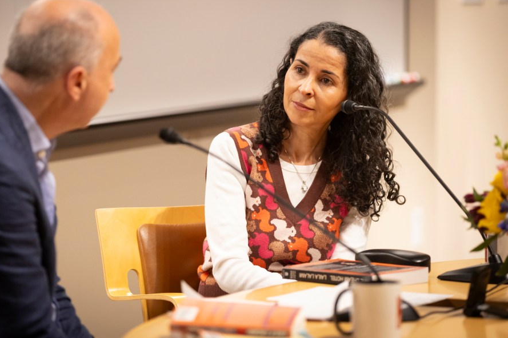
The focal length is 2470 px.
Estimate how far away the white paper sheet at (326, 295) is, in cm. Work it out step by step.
Opposite edges: (267, 299), (451, 295)
True size ≈ 35.7 cm
Apparent size = √((451 - 267)² + (299 - 295)²) = 184 px
Depth = focal length × true size / apparent size = 2470 × 35.7 / 184 = 479.2 cm
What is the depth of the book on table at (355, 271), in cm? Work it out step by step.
Opposite edges: (282, 271), (429, 271)
True size ≈ 29.9 cm
Apparent size = 429 - 282 = 147 px
Depth = focal length × true size / apparent size = 2470 × 29.9 / 147 = 502.4 cm
